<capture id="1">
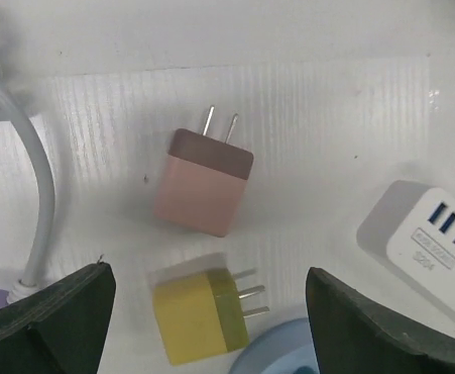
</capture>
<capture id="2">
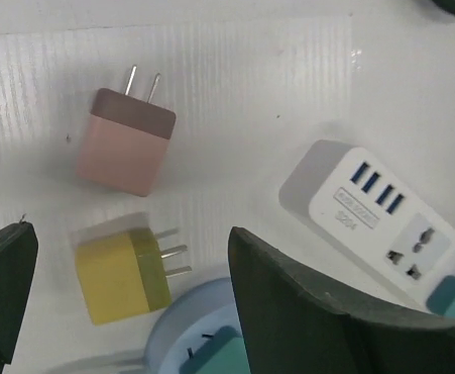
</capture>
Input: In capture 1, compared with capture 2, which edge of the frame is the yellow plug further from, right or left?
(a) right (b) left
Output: (b)
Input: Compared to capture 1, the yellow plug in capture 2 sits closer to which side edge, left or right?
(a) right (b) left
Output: (b)
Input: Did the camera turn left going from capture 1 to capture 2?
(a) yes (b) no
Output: (b)
